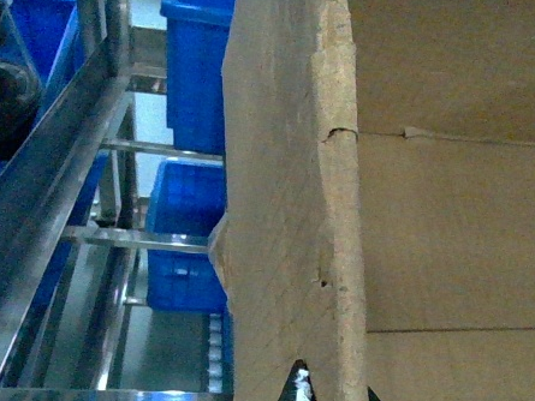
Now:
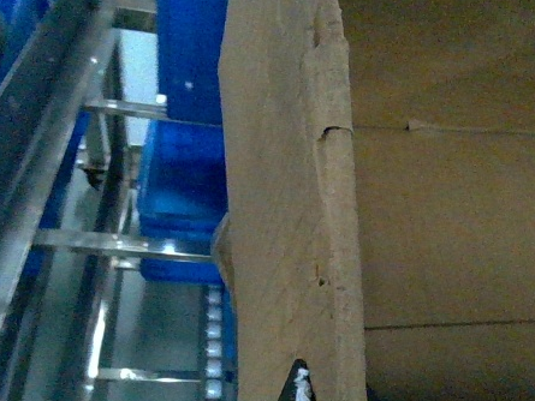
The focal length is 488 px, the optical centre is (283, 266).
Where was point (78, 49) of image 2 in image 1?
[98, 105]
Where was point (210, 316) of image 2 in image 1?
[211, 342]
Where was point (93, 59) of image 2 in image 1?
[112, 109]
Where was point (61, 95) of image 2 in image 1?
[87, 132]
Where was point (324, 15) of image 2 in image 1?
moved
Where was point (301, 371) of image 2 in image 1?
on the gripper
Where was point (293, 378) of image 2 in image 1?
on the gripper
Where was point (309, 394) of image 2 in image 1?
on the gripper
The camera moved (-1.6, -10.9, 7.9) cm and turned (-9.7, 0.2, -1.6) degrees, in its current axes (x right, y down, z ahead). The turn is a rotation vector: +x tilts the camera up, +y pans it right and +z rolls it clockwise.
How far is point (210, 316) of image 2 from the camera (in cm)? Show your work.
In image 1: (211, 342)
Lens distortion: small
With the camera's turn undone = (211, 342) rotated by (9.7, -0.2, 1.6) degrees = (209, 257)
Disparity in y = 257 - 316 = -59 px
Pixels from centre = 257 - 266 = -9 px
Depth = (focal length * move down - pixels from centre * move ahead) / disparity = (488 * (-10.9) - (-9) * 7.9) / (-59) = (-5319.2 - (-71.1)) / (-59) = -5248.1 / (-59) = 89.0 cm
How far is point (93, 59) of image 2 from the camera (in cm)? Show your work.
In image 1: (112, 109)
Lens distortion: small
With the camera's turn undone = (112, 109) rotated by (9.7, -0.2, 1.6) degrees = (103, 6)
Disparity in y = 6 - 59 = -53 px
Pixels from centre = 6 - 266 = -260 px
Depth = (focal length * move down - pixels from centre * move ahead) / disparity = (488 * (-10.9) - (-260) * 7.9) / (-53) = (-5319.2 - (-2054)) / (-53) = -3265.2 / (-53) = 61.6 cm
